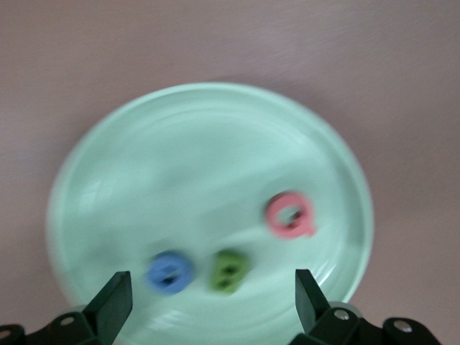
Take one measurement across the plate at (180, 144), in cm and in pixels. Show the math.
True size ≈ 21.6 cm
Edge pixels: (47, 214), (372, 214)
Apparent size = 372 − 47 = 325 px
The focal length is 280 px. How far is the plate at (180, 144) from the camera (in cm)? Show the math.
Depth = focal length × true size ÷ apparent size = 280 × 21.6 ÷ 325 = 18.6 cm
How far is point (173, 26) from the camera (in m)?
0.163
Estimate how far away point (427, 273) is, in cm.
21.2
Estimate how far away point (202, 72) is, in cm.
17.1
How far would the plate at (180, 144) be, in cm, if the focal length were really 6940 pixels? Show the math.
Depth = focal length × true size ÷ apparent size = 6940 × 21.6 ÷ 325 = 461.2 cm
